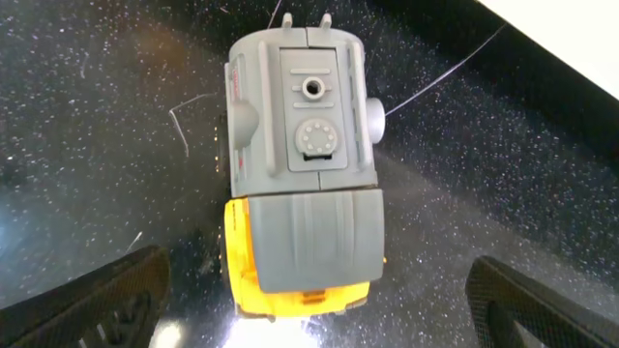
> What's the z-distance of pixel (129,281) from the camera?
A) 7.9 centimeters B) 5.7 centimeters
A) 7.9 centimeters
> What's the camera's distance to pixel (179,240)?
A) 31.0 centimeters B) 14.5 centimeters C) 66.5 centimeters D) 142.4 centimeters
B) 14.5 centimeters
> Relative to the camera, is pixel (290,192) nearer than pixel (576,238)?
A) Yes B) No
A) Yes
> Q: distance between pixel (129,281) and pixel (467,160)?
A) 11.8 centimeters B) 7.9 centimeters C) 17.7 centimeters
C) 17.7 centimeters
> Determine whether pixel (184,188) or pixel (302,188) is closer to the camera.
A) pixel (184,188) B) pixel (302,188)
B) pixel (302,188)
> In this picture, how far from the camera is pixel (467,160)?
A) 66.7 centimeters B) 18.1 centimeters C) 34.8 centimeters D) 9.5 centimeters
B) 18.1 centimeters
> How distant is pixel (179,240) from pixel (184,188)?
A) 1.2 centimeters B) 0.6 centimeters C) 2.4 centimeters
C) 2.4 centimeters
